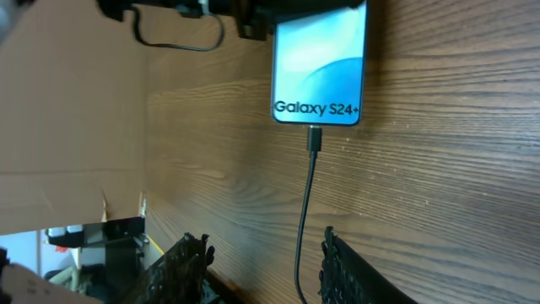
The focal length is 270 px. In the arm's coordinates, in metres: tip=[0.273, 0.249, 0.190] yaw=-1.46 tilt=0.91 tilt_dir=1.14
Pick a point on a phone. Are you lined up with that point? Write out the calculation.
Phone: at (319, 40)
Spot straight below the gripper: (446, 192)
Offset right in the picture ≈ -0.067 m
Offset up in the picture ≈ 0.123 m
Picture right, in the arm's axes = (cos(yaw), sin(yaw)) = (cos(-1.46), sin(-1.46)) = (0.111, -0.994)
Picture up, in the arm's axes = (-sin(yaw), cos(yaw)) = (0.994, 0.111)
Move = offset right * picture right + offset up * picture up = -0.067 * (0.111, -0.994) + 0.123 * (0.994, 0.111) = (0.115, 0.080) m
Target = tip + move = (0.273, 0.249) + (0.115, 0.080) = (0.388, 0.329) m
Distance to move = sqrt(0.115^2 + 0.080^2) = 0.140 m
Lined up (within 0.02 m)? 0.140 >= 0.02, so no
